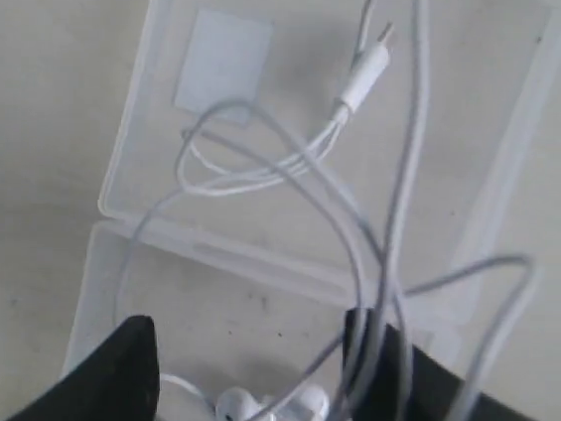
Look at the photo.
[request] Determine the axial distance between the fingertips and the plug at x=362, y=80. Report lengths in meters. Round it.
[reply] around 0.05 m
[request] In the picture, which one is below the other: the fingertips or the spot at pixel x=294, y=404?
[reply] the spot at pixel x=294, y=404
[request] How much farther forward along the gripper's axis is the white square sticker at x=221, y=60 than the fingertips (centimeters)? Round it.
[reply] around 6 cm
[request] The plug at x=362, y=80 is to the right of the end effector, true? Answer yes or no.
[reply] yes
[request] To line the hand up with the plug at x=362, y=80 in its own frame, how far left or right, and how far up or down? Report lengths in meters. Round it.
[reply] right by 0.03 m, up by 0.06 m
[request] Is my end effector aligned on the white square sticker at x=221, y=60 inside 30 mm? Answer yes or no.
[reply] no
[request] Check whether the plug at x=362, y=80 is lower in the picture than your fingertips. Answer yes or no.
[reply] no
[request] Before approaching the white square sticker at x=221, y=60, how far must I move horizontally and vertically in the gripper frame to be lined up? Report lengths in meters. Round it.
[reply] left by 0.01 m, up by 0.06 m
